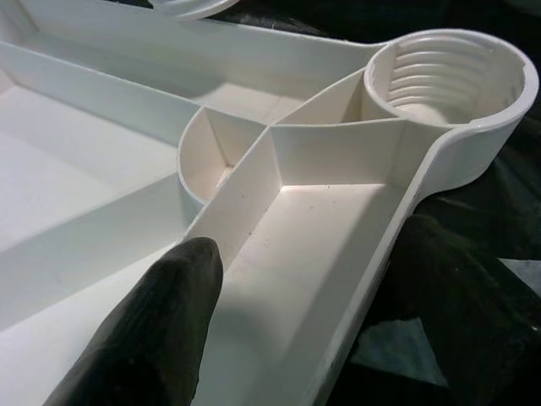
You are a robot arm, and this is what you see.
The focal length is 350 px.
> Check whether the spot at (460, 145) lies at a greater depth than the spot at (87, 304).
No
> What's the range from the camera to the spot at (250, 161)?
~13.2 centimetres
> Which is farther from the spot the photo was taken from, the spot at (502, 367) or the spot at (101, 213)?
The spot at (101, 213)
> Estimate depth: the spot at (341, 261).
~11.9 centimetres
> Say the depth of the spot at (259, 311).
~11.6 centimetres
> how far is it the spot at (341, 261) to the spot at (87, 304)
~9.7 centimetres
